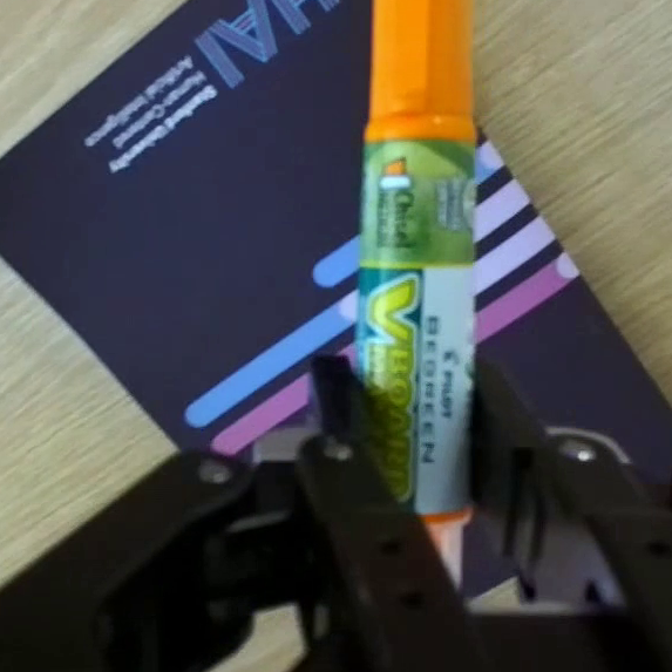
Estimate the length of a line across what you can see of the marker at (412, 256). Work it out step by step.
Real size ≈ 2.0 cm
Edges: (361, 255), (473, 258)
Size in pixels = √((473 - 361)² + (258 - 255)²) = 112 px
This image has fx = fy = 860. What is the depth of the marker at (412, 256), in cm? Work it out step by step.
Depth = focal length × real size / size in pixels = 860 × 2.0 / 112 = 15.4 cm
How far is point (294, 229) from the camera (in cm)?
25.1
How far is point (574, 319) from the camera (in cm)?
25.5
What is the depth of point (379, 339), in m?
0.153
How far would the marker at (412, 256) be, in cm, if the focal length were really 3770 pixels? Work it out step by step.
Depth = focal length × real size / size in pixels = 3770 × 2.0 / 112 = 67.3 cm
